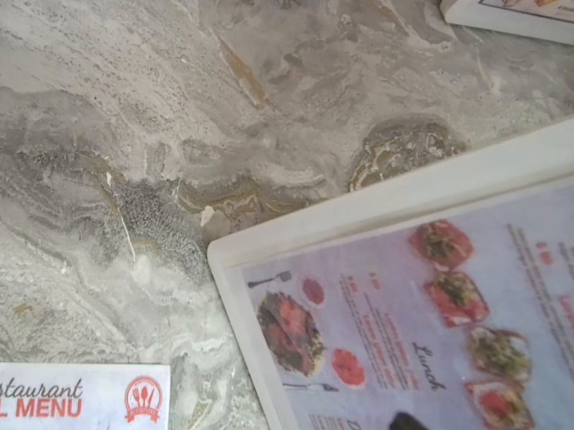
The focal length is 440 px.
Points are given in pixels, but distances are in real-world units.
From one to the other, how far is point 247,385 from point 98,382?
0.09m

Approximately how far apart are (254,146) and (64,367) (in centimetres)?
16.3

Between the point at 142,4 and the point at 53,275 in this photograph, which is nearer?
the point at 53,275

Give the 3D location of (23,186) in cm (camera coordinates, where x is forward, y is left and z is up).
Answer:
(20.5, 13.8, 1.3)

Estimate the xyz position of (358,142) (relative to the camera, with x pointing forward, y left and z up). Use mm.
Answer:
(322, -45, 47)

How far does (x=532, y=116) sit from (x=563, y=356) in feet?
1.00

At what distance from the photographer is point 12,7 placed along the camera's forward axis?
21.2cm

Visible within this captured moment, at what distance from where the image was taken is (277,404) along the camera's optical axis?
0.810ft

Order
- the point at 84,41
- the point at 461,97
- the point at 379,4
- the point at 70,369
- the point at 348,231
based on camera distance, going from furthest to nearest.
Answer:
the point at 461,97, the point at 379,4, the point at 84,41, the point at 70,369, the point at 348,231

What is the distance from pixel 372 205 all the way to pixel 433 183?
0.076 feet

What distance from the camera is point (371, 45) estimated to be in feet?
1.12

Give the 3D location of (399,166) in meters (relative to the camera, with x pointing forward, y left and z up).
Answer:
(0.336, -0.073, 0.032)

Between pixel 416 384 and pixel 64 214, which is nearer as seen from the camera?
pixel 416 384

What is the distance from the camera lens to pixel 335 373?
215mm

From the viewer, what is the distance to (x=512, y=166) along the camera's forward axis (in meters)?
0.15

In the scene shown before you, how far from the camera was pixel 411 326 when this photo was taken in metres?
0.18

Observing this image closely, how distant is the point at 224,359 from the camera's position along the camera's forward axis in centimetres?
25.1

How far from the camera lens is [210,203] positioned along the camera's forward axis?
259 mm

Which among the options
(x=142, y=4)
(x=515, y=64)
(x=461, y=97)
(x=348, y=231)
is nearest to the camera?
(x=348, y=231)

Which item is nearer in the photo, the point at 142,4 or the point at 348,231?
the point at 348,231

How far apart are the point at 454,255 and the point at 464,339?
0.03 m

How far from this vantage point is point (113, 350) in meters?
0.22
